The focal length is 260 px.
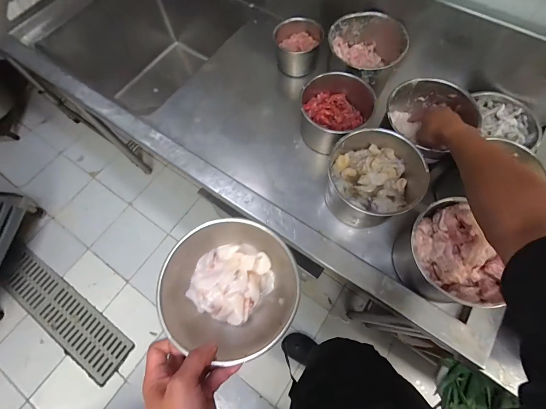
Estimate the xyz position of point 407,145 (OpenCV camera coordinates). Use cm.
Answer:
(25.4, -11.2, 50.0)

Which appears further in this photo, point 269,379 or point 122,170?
point 122,170

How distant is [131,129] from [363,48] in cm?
61.5

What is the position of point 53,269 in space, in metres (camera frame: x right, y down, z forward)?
(-1.151, 0.339, 1.380)

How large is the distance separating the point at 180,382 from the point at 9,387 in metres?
1.637

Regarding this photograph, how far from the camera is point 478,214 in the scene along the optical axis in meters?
0.350

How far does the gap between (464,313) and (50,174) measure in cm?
192.3

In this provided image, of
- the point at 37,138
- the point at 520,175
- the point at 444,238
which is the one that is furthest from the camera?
the point at 37,138

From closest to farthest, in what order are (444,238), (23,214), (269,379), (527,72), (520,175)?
(520,175)
(444,238)
(527,72)
(269,379)
(23,214)

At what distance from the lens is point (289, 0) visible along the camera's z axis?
73.2cm

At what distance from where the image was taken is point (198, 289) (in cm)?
35.8

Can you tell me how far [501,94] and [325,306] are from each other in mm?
1032

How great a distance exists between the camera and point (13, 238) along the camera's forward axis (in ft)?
4.312

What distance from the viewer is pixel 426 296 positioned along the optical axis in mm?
470

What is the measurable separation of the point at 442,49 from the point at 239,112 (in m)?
0.542

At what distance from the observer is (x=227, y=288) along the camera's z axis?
0.350 m

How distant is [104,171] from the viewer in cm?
148.5

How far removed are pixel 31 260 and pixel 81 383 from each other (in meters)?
0.679

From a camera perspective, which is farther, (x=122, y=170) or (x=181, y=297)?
(x=122, y=170)

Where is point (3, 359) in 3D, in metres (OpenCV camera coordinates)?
(-1.274, 0.735, 1.243)

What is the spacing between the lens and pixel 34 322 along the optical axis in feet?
4.232

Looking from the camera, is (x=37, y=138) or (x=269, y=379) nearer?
(x=269, y=379)

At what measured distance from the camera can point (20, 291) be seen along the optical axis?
4.381 feet
